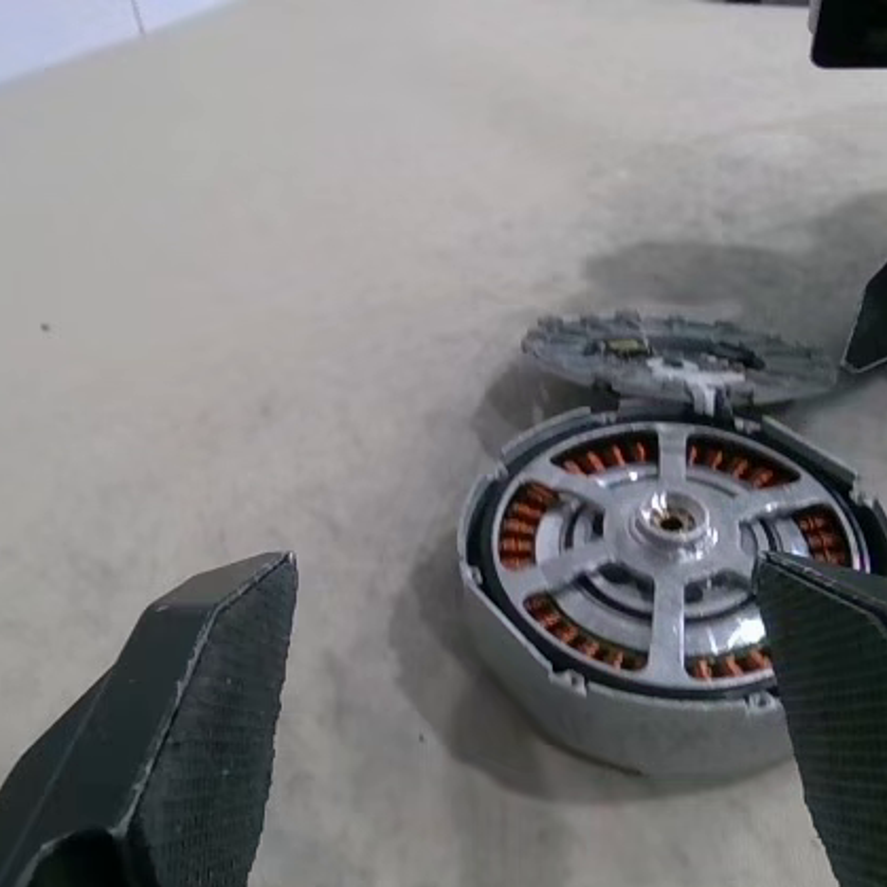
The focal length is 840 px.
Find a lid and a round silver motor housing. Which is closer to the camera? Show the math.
Lid: at (697, 365), depth: about 23.5 cm
Round silver motor housing: at (678, 534), depth: about 17.7 cm
Comparison: 17.7 < 23.5
Answer: round silver motor housing
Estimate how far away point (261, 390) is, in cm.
28.5
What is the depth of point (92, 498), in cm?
25.0
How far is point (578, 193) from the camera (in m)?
0.39
